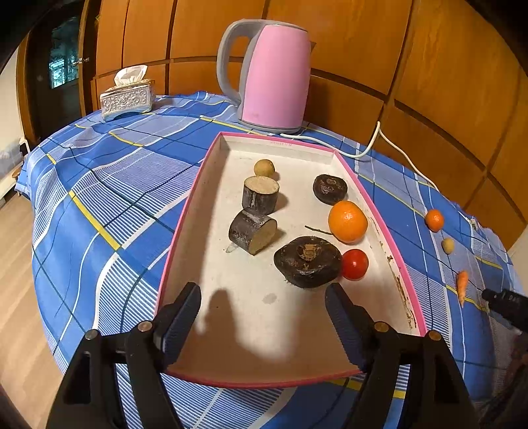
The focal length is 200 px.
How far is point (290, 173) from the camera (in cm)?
27.2
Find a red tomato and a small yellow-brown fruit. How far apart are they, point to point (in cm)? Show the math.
Red tomato: pixel (354, 264), depth ≈ 15.2 cm
Small yellow-brown fruit: pixel (264, 168), depth ≈ 23.2 cm
Offset across the image ≈ 12.4 cm
Depth offset = 23.2 - 15.2 = 8.0 cm
Total distance = sqrt(offset across the image^2 + depth offset^2) = sqrt(12.4^2 + 8.0^2) = 14.8 cm
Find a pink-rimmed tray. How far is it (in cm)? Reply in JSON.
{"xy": [185, 224], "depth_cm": 15.2}
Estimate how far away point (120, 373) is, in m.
0.094
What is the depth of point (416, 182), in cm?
38.2
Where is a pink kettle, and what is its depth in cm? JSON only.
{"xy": [274, 78], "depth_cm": 29.5}
